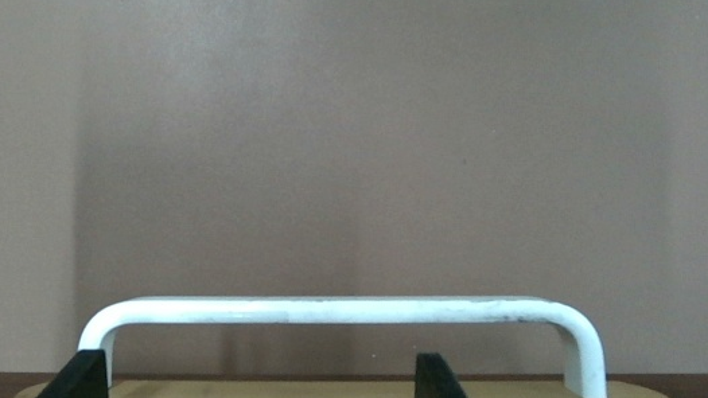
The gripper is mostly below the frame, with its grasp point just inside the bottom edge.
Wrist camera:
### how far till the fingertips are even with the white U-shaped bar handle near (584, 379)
0.3in.

